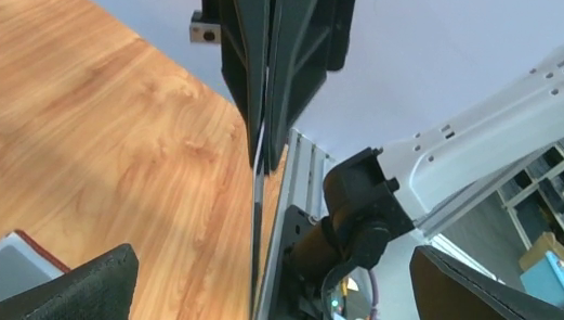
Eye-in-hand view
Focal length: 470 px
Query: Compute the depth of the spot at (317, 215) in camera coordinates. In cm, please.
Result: It's roughly 61.9cm from the lens.
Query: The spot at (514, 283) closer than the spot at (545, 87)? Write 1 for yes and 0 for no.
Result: 0
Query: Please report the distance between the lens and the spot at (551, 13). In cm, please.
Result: 65.1cm, roughly.
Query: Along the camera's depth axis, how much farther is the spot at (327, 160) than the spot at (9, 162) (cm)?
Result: Roughly 40.8cm.
